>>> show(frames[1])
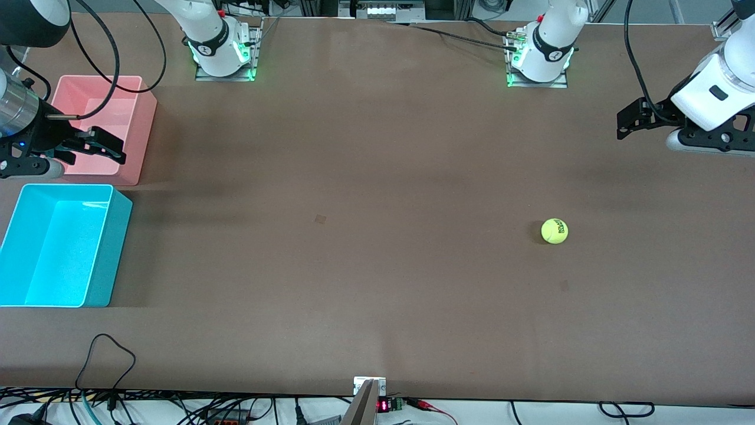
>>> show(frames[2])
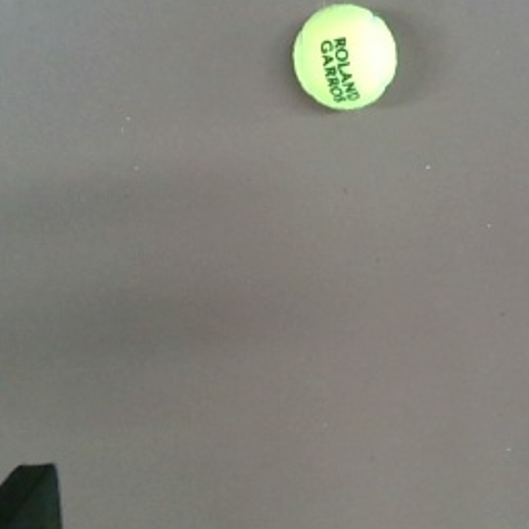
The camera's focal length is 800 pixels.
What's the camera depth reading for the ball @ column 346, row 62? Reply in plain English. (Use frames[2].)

The depth is 51.3 cm.

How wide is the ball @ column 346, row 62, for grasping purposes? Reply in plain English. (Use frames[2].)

Somewhere near 6.8 cm.

